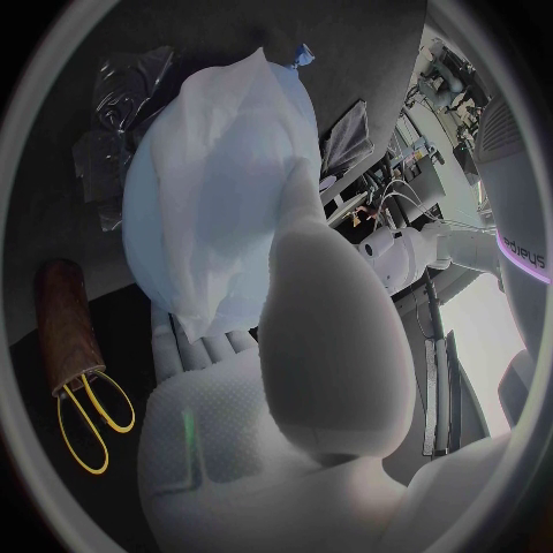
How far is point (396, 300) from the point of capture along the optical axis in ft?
7.172
